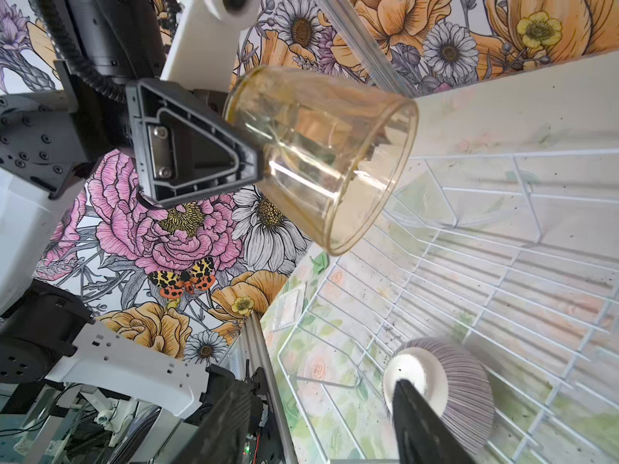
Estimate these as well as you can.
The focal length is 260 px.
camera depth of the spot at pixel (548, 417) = 210 mm
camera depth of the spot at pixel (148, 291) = 674 mm
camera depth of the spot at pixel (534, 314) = 256 mm
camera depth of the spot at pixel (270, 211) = 723 mm
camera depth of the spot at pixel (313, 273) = 623 mm
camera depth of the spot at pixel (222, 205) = 680 mm
